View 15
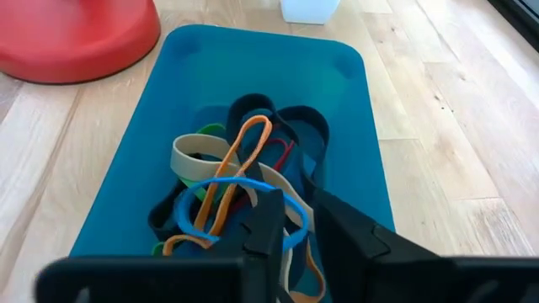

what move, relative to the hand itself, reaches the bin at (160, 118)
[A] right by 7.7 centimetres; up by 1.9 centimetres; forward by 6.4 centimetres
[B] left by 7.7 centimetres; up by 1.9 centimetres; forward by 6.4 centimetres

B

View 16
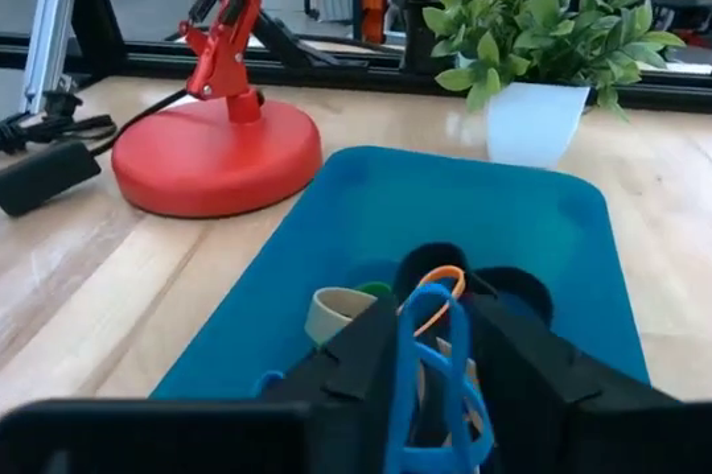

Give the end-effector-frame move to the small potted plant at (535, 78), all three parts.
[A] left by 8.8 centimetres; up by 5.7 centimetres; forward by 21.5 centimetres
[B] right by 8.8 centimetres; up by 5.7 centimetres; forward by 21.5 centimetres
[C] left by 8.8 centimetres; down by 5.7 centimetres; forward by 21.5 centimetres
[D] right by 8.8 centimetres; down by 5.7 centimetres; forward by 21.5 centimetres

B

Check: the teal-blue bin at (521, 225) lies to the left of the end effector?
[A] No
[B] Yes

A

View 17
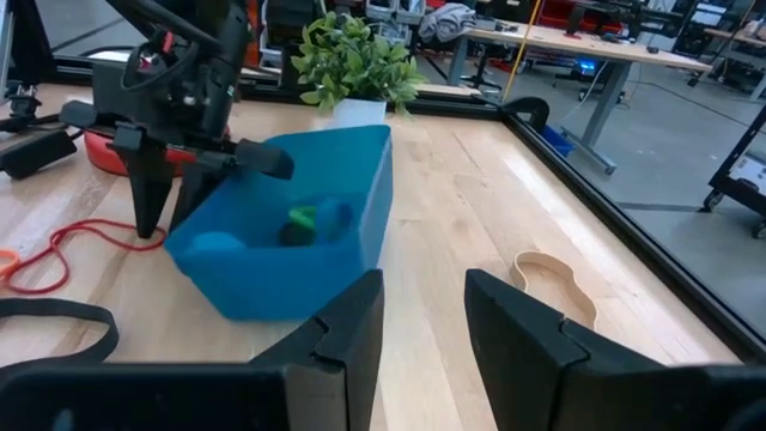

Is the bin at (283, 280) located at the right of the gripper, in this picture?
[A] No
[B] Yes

A

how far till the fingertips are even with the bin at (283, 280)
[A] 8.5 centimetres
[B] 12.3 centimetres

B

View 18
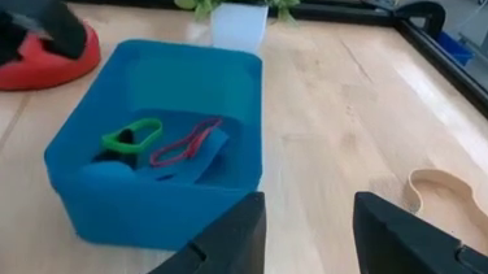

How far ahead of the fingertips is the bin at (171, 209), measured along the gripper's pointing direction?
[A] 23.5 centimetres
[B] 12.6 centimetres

B

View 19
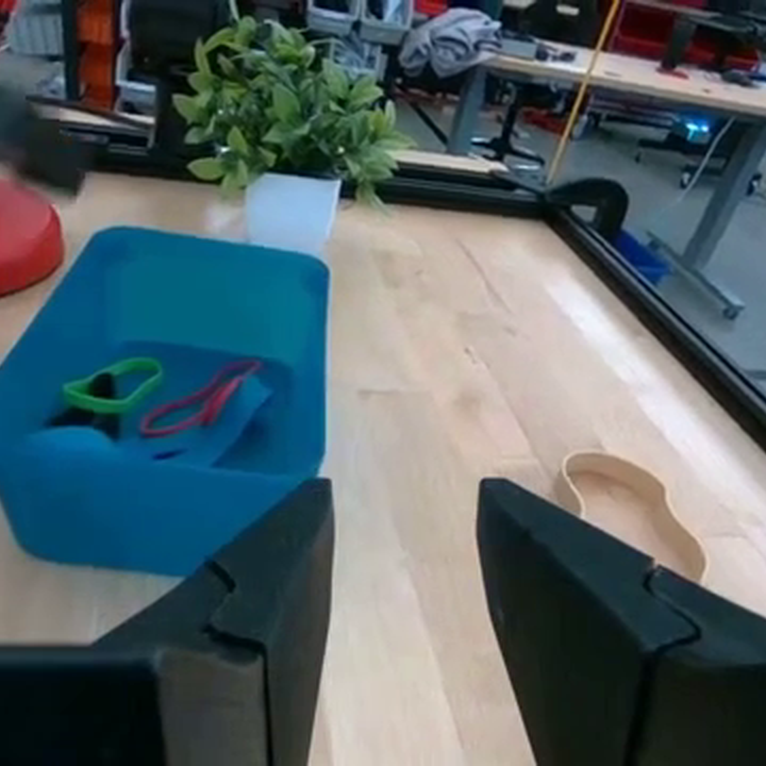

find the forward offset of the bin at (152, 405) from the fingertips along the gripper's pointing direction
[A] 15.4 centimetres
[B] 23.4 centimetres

B

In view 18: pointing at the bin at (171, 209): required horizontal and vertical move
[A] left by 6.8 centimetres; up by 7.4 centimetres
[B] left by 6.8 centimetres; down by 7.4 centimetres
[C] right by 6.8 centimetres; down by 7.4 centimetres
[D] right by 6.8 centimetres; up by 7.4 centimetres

B

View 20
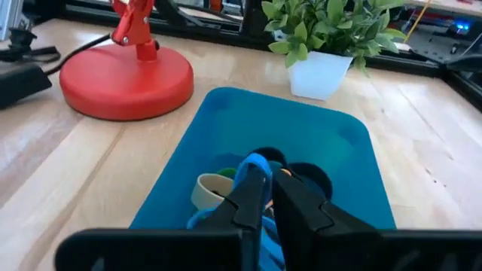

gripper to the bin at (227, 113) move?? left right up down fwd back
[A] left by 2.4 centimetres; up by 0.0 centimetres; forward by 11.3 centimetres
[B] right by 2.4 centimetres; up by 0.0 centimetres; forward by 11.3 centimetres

A

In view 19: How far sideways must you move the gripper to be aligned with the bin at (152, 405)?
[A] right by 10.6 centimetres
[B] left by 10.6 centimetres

B

